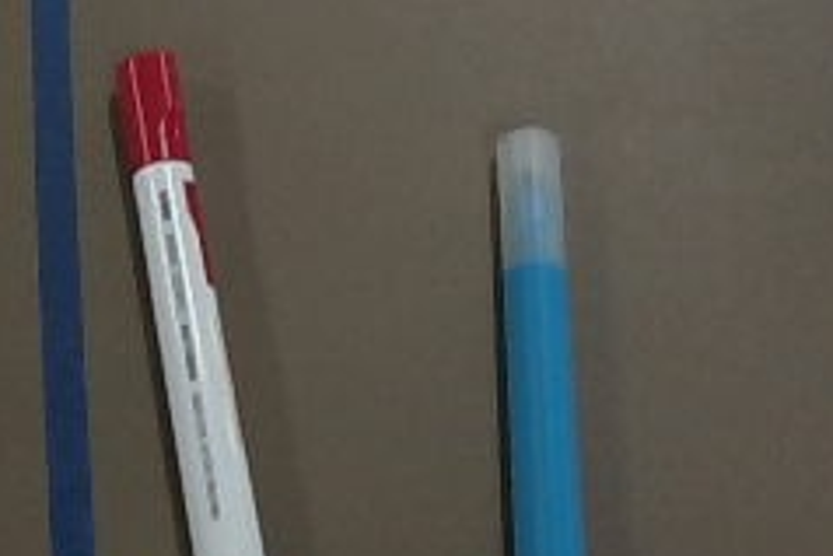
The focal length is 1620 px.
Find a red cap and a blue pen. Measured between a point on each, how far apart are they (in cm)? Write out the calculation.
Red cap: pixel (152, 103), depth ≈ 40.5 cm
Blue pen: pixel (533, 225), depth ≈ 39.3 cm
Difference in the image plane ≈ 9.8 cm
Depth difference = 40.5 − 39.3 = 1.2 cm
Straight-line distance = √(difference in the image plane² + depth difference²) = √(9.8² + 1.2²) = 9.9 cm
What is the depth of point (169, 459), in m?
0.380
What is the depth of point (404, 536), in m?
0.373
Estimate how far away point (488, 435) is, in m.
0.383
